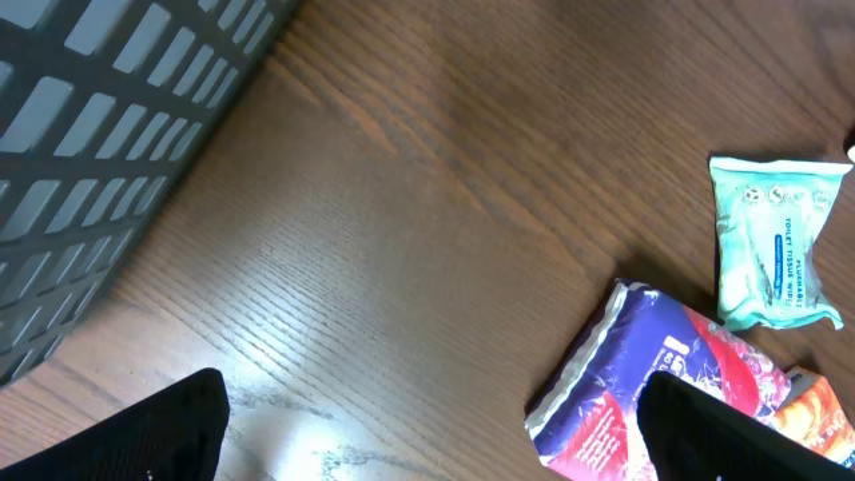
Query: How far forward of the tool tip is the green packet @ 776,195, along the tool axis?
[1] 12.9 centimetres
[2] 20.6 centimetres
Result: 2
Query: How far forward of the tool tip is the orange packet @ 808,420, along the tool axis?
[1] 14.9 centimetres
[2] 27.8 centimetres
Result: 1
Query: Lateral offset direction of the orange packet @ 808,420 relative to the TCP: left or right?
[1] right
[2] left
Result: 1
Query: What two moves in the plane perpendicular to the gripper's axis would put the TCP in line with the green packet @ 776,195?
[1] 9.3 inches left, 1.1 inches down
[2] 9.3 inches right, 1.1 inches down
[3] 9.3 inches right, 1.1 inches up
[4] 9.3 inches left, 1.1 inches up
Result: 2
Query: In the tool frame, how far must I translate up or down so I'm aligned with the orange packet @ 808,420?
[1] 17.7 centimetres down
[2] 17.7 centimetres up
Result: 1
